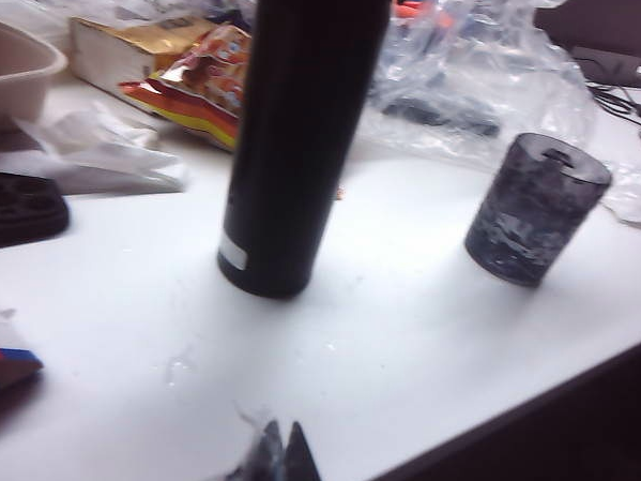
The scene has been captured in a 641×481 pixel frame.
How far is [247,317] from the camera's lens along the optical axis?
0.940ft

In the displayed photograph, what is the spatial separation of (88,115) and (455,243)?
30.2 centimetres

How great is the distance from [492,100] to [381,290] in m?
0.360

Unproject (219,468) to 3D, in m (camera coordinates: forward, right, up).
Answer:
(0.213, -0.044, -0.100)

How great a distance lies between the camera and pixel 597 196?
0.346 metres

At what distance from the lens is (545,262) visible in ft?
1.251

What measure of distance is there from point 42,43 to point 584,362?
17.86 inches

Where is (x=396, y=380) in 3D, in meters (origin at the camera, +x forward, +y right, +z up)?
(0.278, 0.044, -0.081)

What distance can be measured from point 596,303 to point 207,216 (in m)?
0.322

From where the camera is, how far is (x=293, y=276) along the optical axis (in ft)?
0.989

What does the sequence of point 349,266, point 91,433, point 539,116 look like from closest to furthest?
point 91,433, point 349,266, point 539,116

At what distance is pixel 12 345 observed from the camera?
0.215 meters

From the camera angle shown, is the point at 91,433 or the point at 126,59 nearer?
the point at 91,433

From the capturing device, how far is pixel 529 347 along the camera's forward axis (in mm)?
333

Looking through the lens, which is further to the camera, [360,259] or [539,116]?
[539,116]

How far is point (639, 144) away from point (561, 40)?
40.4 centimetres

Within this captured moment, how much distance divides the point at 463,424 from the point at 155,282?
194 mm

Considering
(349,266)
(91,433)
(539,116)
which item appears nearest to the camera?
(91,433)

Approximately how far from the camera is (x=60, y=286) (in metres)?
0.269

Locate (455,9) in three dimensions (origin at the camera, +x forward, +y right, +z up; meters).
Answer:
(0.495, 0.136, 0.234)

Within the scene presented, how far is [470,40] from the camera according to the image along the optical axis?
533 millimetres

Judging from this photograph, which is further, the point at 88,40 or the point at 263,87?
the point at 88,40

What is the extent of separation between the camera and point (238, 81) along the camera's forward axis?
40.4 centimetres
